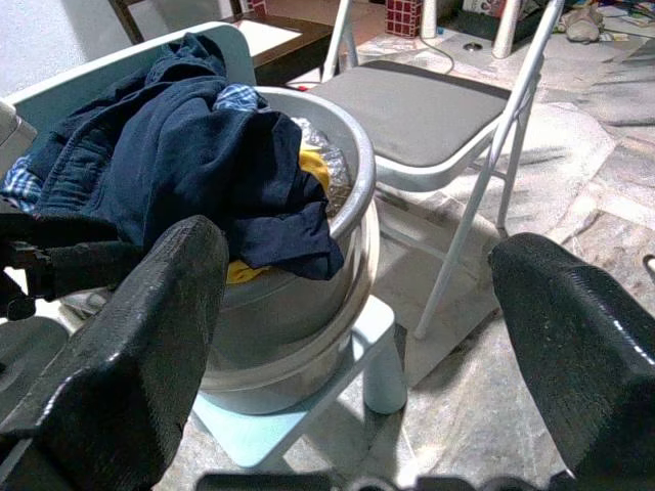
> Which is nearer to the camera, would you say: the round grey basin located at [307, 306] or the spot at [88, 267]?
the spot at [88, 267]
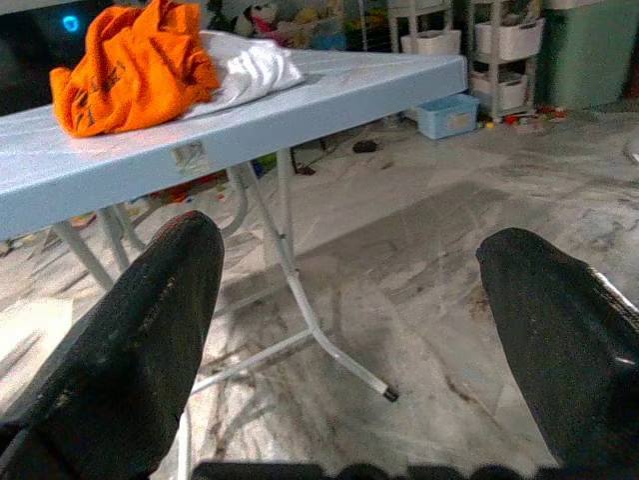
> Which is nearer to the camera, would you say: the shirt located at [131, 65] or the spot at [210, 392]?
the shirt located at [131, 65]
